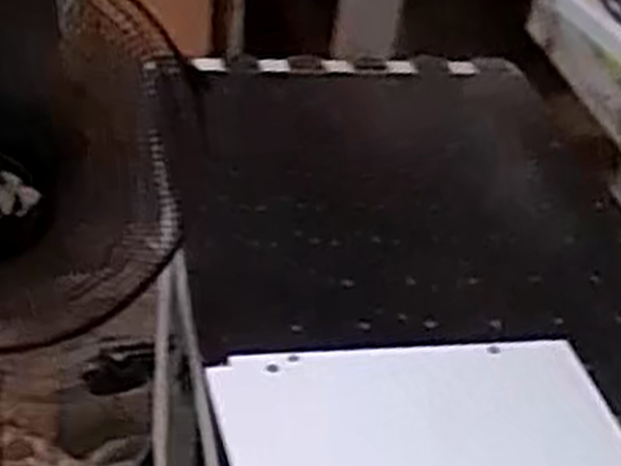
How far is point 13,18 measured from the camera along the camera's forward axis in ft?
3.62

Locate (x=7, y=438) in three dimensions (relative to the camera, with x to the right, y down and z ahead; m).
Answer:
(-0.580, 0.390, 1.956)

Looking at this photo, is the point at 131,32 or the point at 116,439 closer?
the point at 131,32

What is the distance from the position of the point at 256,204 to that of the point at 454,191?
10.52 inches

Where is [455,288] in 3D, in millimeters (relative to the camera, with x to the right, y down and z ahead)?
(168, 65, 1236)

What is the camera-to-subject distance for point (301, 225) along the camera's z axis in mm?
1296

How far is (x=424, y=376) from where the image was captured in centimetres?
101.2

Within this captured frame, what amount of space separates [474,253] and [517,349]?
0.850 ft

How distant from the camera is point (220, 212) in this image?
1.32 metres

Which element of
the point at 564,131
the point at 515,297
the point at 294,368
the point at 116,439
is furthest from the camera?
the point at 116,439

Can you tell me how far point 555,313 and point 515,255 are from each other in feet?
0.32

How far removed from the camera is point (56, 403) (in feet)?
6.43

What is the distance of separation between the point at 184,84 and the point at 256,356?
0.29 m

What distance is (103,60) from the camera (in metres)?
1.08

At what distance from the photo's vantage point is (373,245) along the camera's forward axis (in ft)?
4.23

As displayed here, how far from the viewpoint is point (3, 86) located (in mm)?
1185

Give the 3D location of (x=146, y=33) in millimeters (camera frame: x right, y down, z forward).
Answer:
(-156, -186, 1013)

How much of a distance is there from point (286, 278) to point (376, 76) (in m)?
0.61

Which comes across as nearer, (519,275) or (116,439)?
(519,275)

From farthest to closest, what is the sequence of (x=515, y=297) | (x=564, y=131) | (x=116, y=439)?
(x=116, y=439), (x=564, y=131), (x=515, y=297)

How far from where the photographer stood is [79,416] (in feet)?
6.38

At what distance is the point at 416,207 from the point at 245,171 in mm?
220

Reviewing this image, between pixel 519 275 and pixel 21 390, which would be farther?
pixel 21 390
